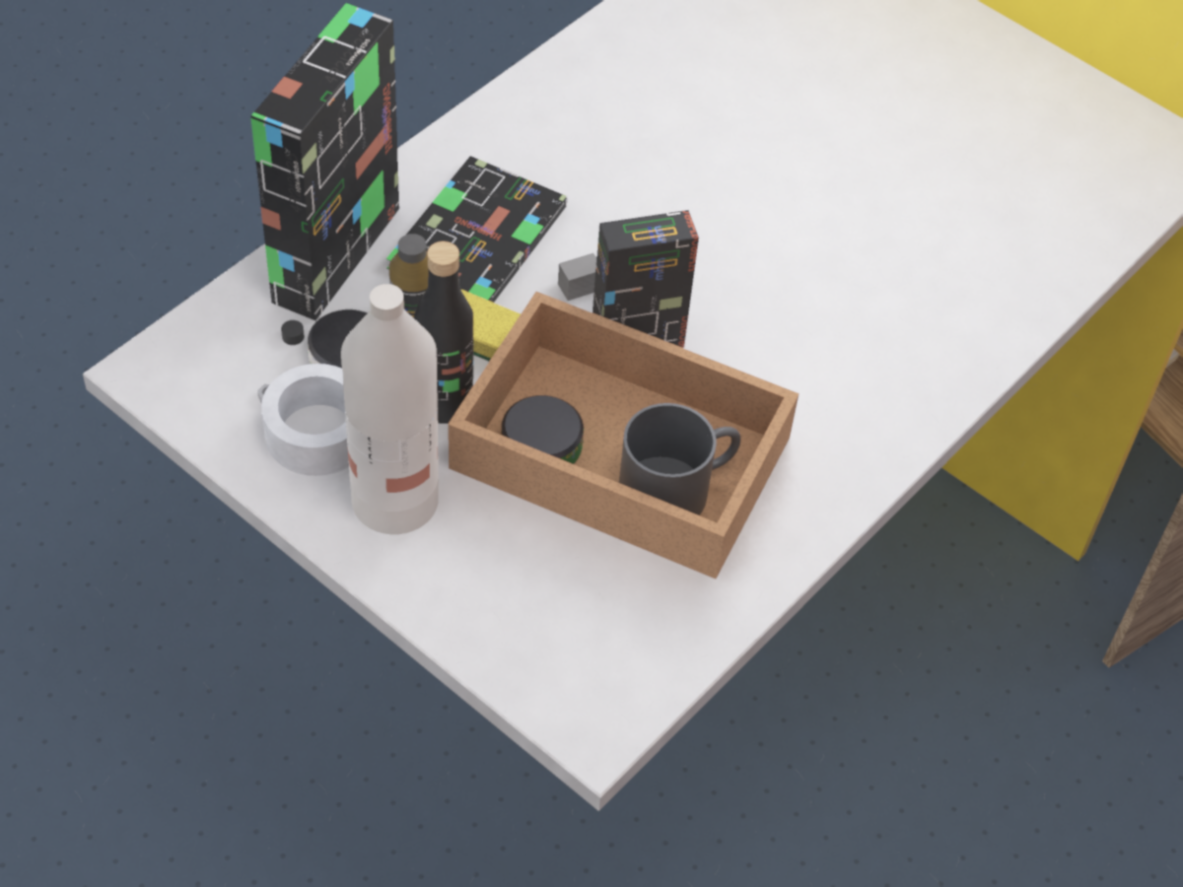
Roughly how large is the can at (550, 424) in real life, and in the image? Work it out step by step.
Actual size ~ 8.4 cm
Opposite edges: (509, 408), (583, 438)
Apparent size = sqrt((583 - 509)**2 + (438 - 408)**2) = 80 px
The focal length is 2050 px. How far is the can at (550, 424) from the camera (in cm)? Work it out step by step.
Distance from the camera = focal length * actual size / apparent size = 2050 * 8.4 / 80 = 215.2 cm
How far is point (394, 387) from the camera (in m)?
1.873
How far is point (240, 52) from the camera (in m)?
3.721
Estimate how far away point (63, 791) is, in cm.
281.3
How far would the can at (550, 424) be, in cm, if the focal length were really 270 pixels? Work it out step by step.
Distance from the camera = focal length * actual size / apparent size = 270 * 8.4 / 80 = 28.4 cm
